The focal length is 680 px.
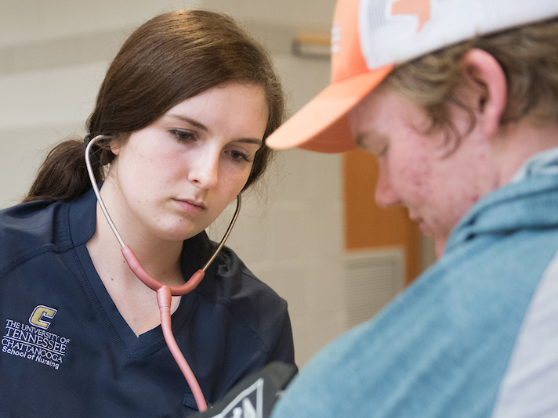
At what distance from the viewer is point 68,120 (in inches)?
104

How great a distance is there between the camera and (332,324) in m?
2.96

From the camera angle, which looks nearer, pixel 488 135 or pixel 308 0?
pixel 488 135

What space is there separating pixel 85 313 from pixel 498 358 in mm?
765

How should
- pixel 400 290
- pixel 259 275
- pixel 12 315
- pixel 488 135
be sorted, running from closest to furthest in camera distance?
pixel 488 135 < pixel 12 315 < pixel 259 275 < pixel 400 290

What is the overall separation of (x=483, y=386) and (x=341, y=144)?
1.42 feet

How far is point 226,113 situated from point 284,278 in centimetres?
175

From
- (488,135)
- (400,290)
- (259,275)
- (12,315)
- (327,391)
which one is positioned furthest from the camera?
(400,290)

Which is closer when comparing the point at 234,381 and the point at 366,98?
the point at 366,98

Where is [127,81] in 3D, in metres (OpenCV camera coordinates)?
(-0.25, -0.21, 1.09)

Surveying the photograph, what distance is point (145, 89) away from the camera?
3.47 feet

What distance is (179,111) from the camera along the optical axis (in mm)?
1034

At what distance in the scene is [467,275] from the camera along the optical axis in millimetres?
486

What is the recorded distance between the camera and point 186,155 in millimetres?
1047

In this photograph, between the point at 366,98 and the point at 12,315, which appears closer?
the point at 366,98

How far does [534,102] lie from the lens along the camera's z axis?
582mm

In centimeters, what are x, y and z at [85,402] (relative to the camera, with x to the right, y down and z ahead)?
(-29, 29, 101)

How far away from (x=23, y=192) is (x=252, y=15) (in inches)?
47.2

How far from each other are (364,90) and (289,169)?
2095 mm

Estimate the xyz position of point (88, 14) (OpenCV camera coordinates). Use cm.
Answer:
(-73, -75, 257)

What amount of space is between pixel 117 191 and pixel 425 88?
0.68 m

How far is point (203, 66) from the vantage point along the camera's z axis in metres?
1.05

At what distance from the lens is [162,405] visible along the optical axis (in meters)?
1.05
